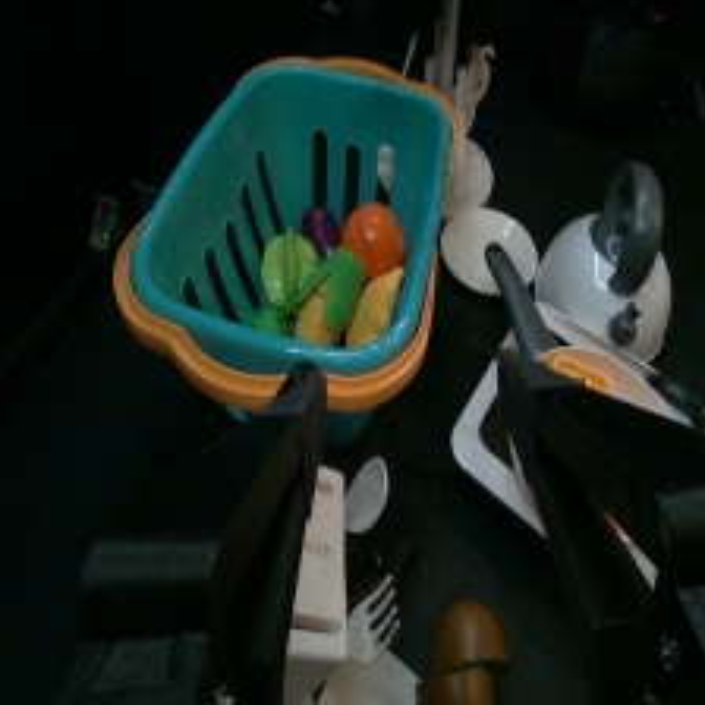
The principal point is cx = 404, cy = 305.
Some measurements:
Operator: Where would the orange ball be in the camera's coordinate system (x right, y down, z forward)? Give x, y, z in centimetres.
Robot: (-2.6, -4.4, 40.7)
